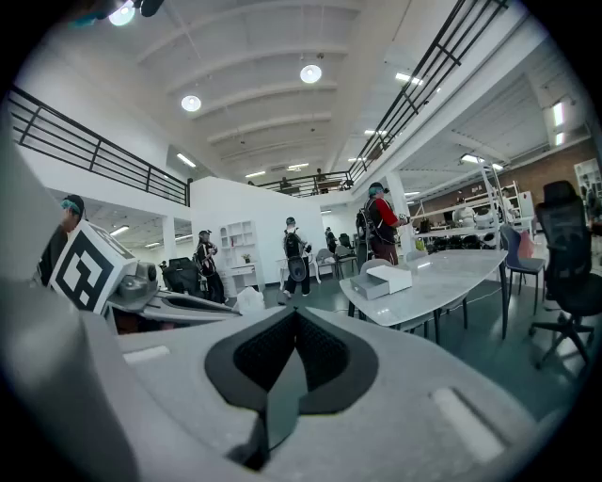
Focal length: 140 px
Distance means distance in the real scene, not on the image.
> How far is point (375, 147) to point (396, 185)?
Around 4.6 feet, point to point.
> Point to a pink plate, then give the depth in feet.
I can't spot any pink plate.
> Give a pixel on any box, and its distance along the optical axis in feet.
(386, 280), 2.0 feet
